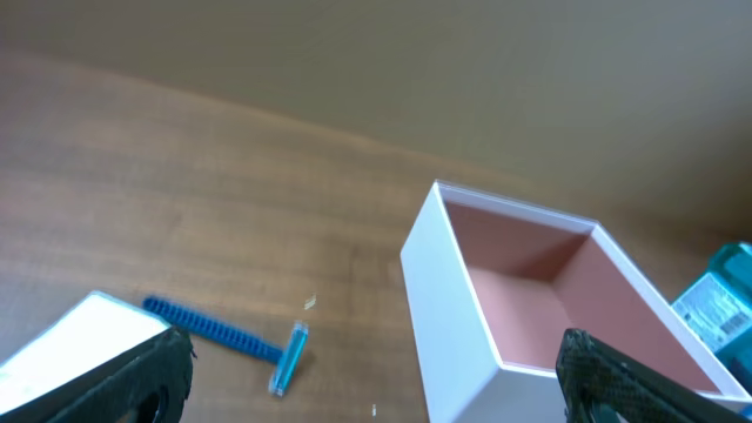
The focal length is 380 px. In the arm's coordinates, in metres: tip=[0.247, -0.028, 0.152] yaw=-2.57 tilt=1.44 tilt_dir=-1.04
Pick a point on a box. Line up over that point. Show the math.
Box: pixel (521, 272)
Where the gripper would land: below the image
Error right in the image ≈ 0.221 m
Error up in the image ≈ 0.259 m
Image right, in the arm's axes = (cos(yaw), sin(yaw)) = (cos(-2.57), sin(-2.57)) = (-0.841, -0.541)
Image up, in the arm's axes = (-sin(yaw), cos(yaw)) = (0.541, -0.841)
Move = error right * image right + error up * image up = 0.221 * (-0.841, -0.541) + 0.259 * (0.541, -0.841) = (-0.046, -0.337) m
Goal = tip + move = (0.247, -0.028) + (-0.046, -0.337) = (0.201, -0.365) m
Length of the move = sqrt((-0.046)^2 + (-0.337)^2) = 0.340 m
Lined up before moving (within 0.02 m)? 0.340 >= 0.02, so no
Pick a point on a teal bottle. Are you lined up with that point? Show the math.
Teal bottle: pixel (713, 304)
Where the gripper would land: below the image
Error right in the image ≈ 0.375 m
Error up in the image ≈ 0.197 m
Image right, in the arm's axes = (cos(yaw), sin(yaw)) = (cos(-2.57), sin(-2.57)) = (-0.841, -0.541)
Image up, in the arm's axes = (-sin(yaw), cos(yaw)) = (0.541, -0.841)
Move = error right * image right + error up * image up = 0.375 * (-0.841, -0.541) + 0.197 * (0.541, -0.841) = (-0.209, -0.369) m
Goal = tip + move = (0.247, -0.028) + (-0.209, -0.369) = (0.038, -0.397) m
Length of the move = sqrt((-0.209)^2 + (-0.369)^2) = 0.424 m
Lined up (within 0.02 m)? 0.424 >= 0.02, so no
